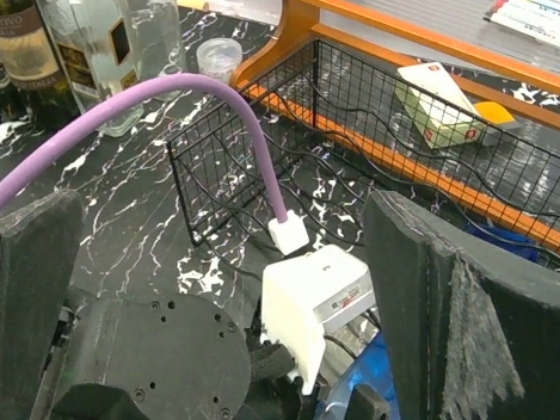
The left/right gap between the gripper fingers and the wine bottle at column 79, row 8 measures 16 cm left.
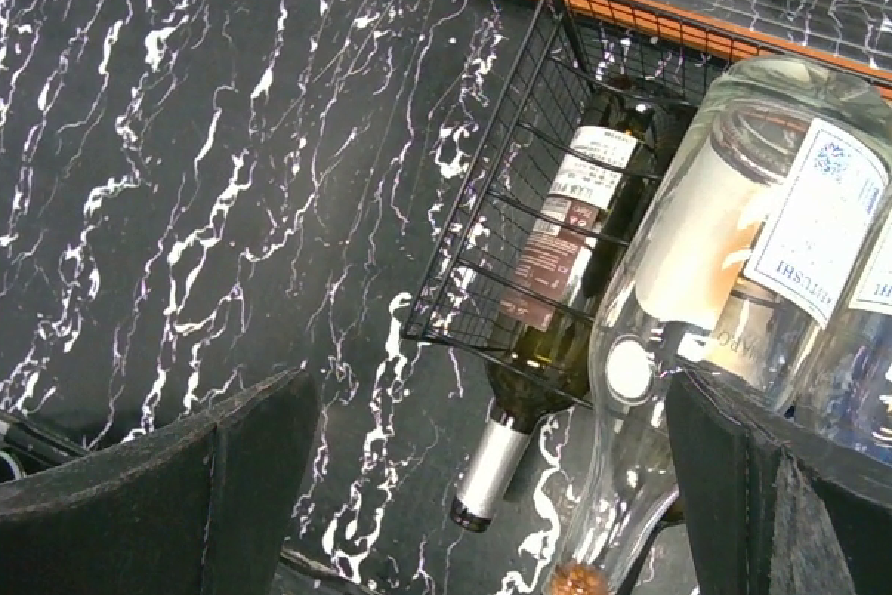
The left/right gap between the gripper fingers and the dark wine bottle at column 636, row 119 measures 8 cm right.
